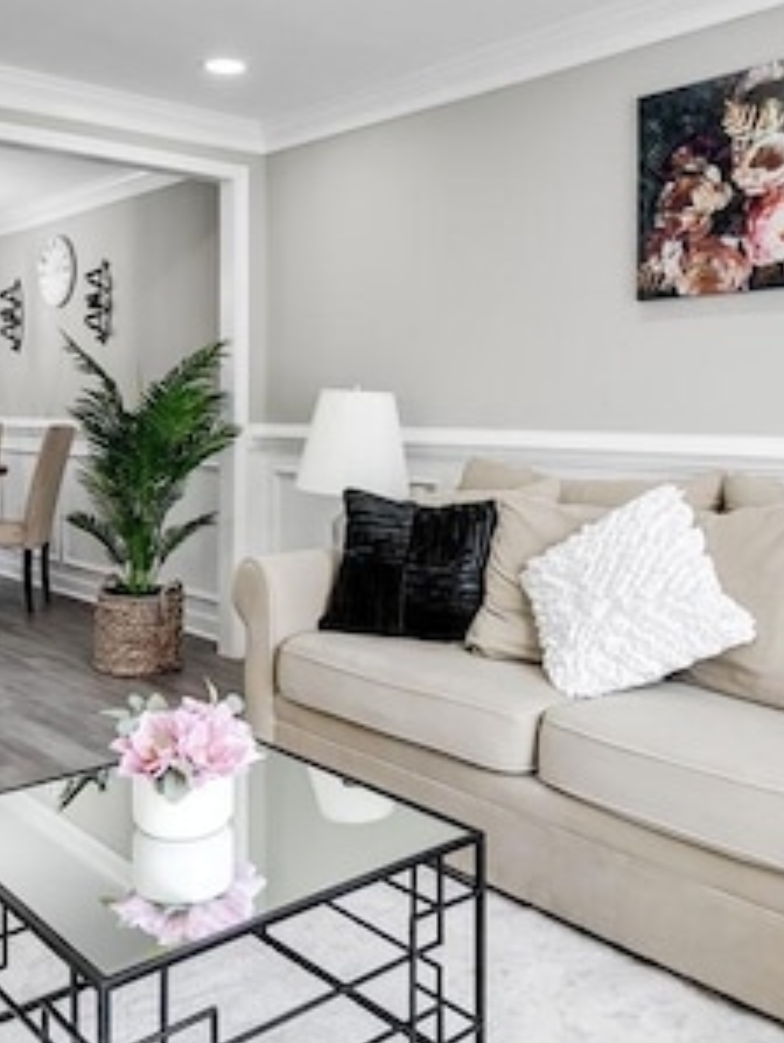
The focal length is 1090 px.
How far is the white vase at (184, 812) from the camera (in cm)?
162.1
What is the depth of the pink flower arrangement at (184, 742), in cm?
161.9
